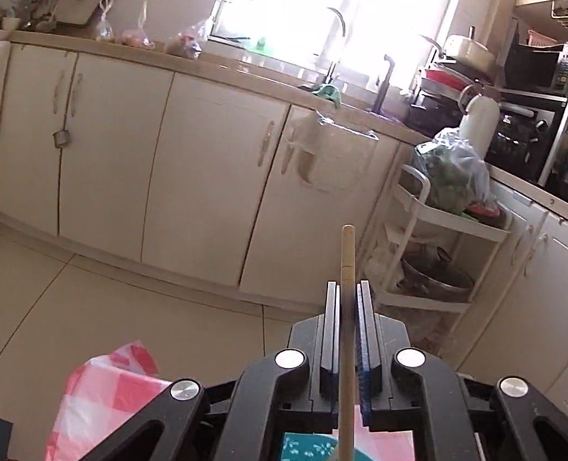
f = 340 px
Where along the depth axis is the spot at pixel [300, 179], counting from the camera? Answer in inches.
about 40.8 in
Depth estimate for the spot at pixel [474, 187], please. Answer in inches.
about 31.4 in
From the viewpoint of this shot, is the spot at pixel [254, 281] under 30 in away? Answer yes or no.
no
